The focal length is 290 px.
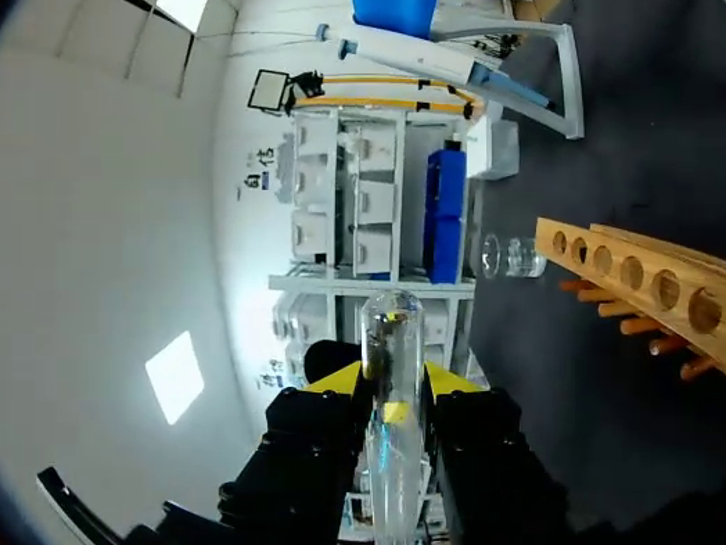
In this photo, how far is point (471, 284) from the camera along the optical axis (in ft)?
6.143

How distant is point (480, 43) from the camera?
5.692 feet

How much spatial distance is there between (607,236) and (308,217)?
180.7 cm

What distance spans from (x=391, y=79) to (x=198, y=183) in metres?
1.799

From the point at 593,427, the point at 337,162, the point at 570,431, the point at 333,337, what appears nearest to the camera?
the point at 593,427

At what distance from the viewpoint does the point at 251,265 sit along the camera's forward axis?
256.2cm

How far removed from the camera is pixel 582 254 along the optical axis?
0.182 meters

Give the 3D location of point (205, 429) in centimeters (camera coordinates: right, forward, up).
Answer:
(-158.9, 228.2, -154.1)

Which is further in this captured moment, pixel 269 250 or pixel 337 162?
pixel 269 250

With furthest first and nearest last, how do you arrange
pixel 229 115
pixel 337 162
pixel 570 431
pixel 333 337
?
pixel 229 115
pixel 333 337
pixel 337 162
pixel 570 431

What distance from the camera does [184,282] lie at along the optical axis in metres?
2.148

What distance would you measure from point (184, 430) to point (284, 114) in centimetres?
262.4

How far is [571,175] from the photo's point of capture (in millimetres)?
281

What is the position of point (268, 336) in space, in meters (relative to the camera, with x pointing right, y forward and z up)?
(-0.944, 2.743, -0.629)

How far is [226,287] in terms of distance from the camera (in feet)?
8.711

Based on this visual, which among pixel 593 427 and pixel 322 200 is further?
pixel 322 200

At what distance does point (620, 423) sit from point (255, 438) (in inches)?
160.33

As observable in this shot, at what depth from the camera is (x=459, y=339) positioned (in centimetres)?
225.2

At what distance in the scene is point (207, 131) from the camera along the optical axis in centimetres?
214.7

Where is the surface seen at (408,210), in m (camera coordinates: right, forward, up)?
(0.360, 2.311, 0.505)

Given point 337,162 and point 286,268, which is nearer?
point 337,162

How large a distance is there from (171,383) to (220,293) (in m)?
1.085

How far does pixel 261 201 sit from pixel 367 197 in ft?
3.841
